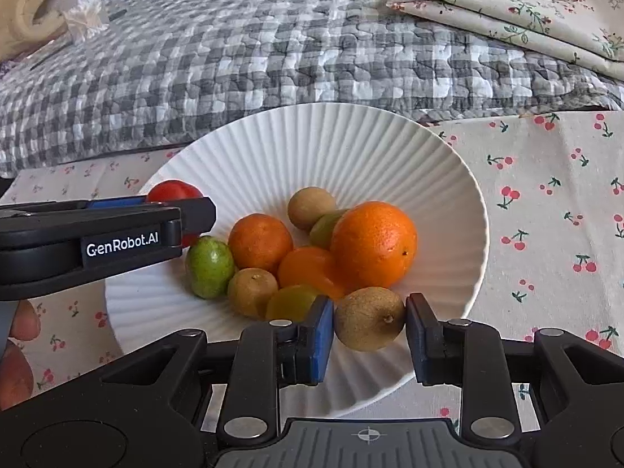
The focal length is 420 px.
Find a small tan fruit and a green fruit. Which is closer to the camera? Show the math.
Small tan fruit: pixel (370, 313), depth: about 12.9 cm
Green fruit: pixel (210, 265), depth: about 20.9 cm
Depths: 12.9 < 20.9
Answer: small tan fruit
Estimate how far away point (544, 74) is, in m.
0.304
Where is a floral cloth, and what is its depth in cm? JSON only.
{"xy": [618, 12], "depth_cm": 33.5}
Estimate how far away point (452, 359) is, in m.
0.094
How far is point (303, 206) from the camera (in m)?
0.247
